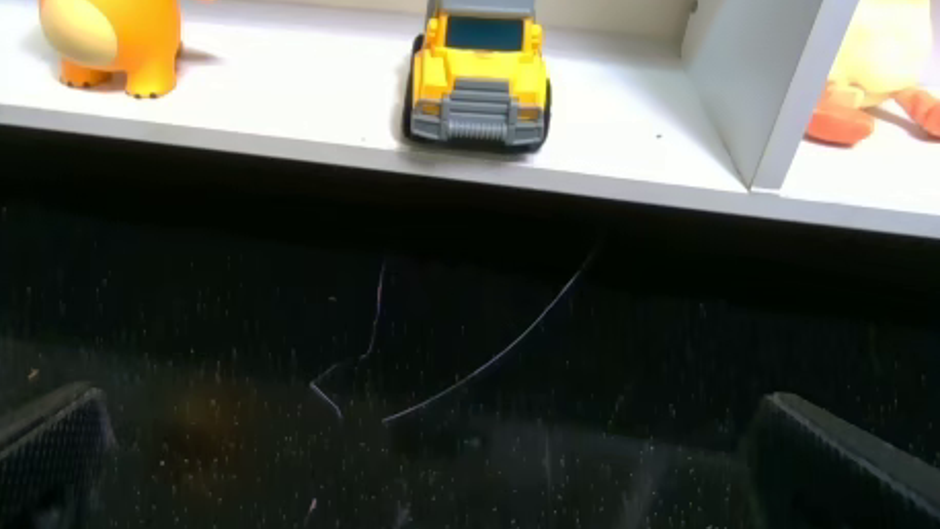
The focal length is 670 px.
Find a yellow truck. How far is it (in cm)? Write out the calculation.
Position in the image: (477, 99)
Endpoints: (415, 41), (540, 54)
Span in the image = sqrt((540 - 415)^2 + (54 - 41)^2) = 126 px
True span ≈ 5.3 cm
Depth = focal length * true span / span in the image = 670 * 5.3 / 126 = 28.2 cm
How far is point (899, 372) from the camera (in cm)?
32.7
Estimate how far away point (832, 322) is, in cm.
35.6
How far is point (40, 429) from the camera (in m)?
0.08
